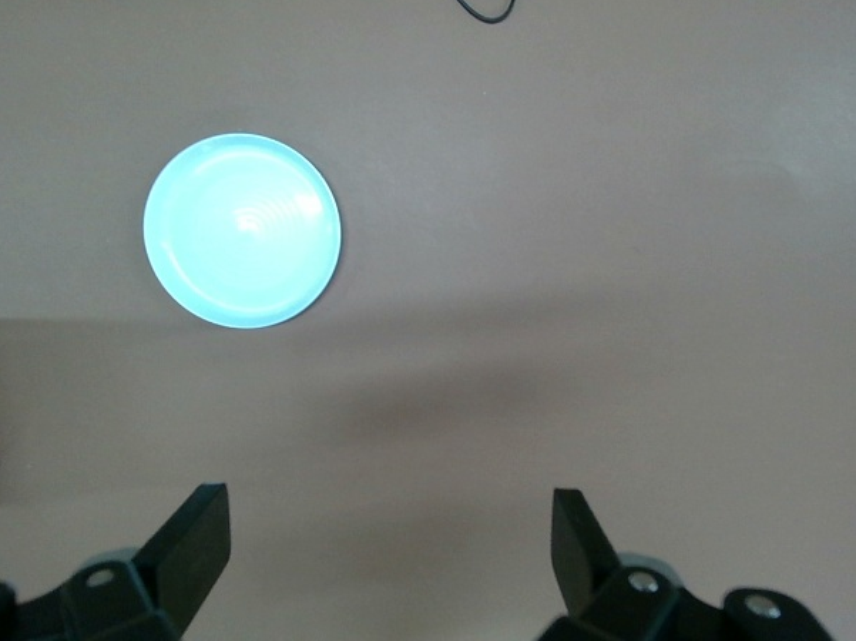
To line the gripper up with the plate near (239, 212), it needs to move 17cm to the left.
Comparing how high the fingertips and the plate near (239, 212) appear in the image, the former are lower.
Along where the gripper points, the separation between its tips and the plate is 39cm.
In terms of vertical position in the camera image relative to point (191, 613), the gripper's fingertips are further up.
